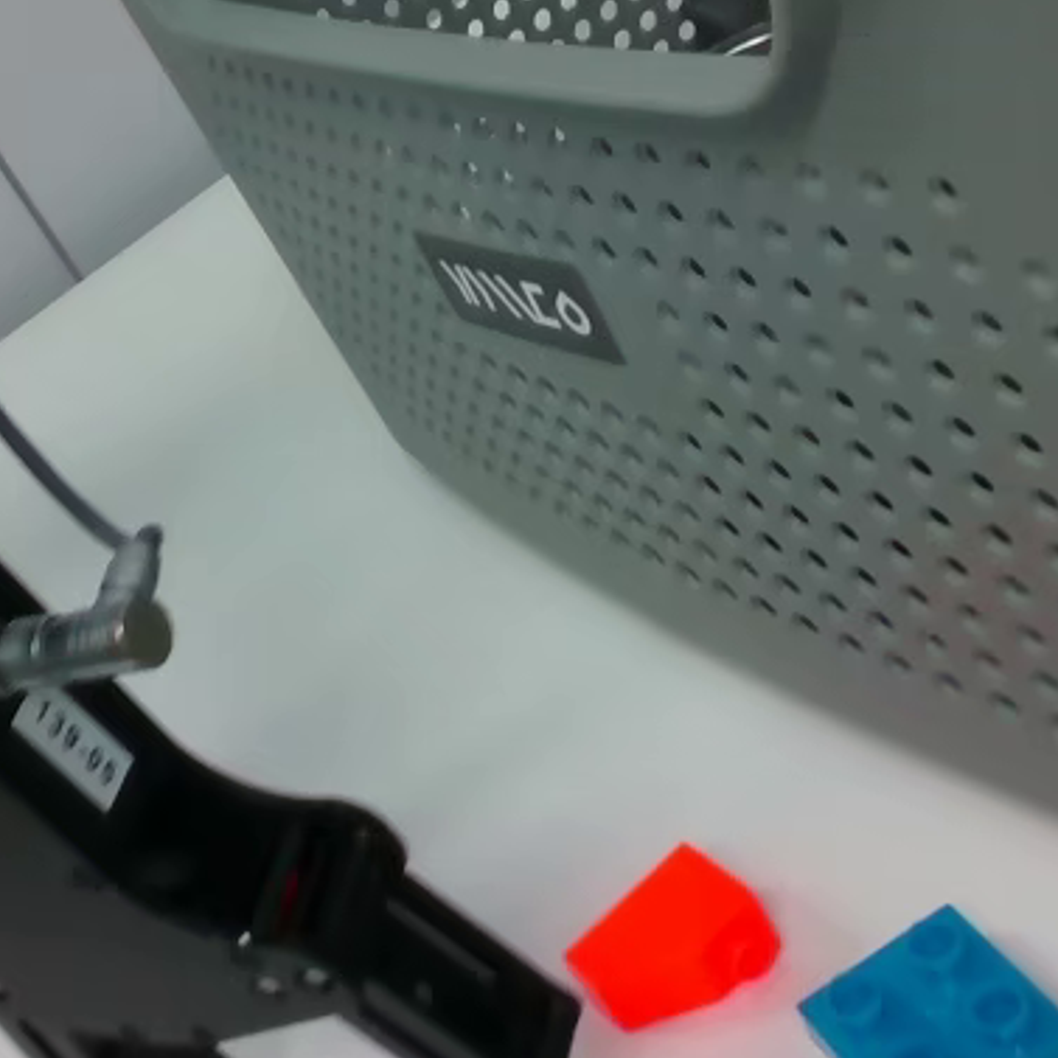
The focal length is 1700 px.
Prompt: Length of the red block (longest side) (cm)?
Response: Probably 3.3cm.

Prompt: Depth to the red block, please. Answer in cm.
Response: Its depth is about 29.3cm.

